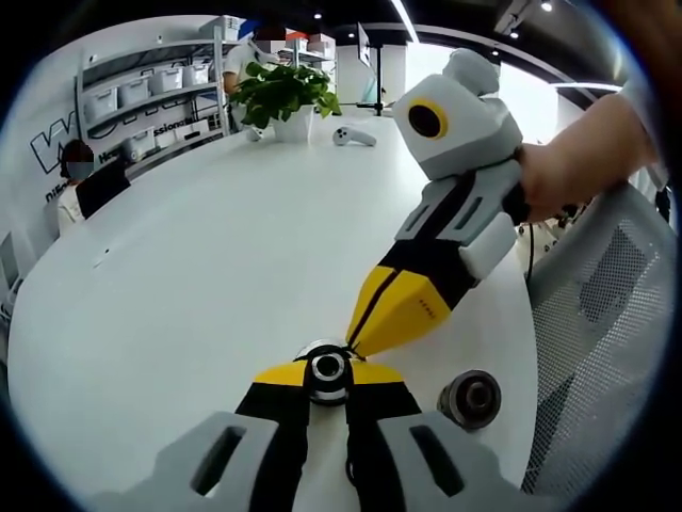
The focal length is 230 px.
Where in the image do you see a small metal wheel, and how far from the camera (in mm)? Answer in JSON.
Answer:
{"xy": [327, 368], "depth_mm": 127}

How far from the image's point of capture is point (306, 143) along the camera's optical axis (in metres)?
0.640

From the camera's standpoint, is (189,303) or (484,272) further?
(189,303)

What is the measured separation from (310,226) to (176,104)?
111.41 inches

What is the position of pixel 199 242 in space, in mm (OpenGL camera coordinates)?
(-176, 22, -249)

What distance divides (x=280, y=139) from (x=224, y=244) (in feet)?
1.938

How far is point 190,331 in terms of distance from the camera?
155 millimetres

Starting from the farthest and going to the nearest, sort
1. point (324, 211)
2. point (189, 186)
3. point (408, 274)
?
point (189, 186) → point (324, 211) → point (408, 274)

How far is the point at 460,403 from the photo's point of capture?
0.325 feet

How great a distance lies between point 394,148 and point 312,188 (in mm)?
377

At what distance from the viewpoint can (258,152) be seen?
593 millimetres

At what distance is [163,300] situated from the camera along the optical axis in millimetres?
177

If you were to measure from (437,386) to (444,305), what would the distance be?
72 mm

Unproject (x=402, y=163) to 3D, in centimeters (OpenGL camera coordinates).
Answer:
(14.8, 22.1, -47.3)

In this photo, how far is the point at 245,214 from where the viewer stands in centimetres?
29.6

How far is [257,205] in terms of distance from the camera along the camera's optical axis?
1.040ft

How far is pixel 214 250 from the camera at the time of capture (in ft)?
0.777

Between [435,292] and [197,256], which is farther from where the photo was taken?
[197,256]
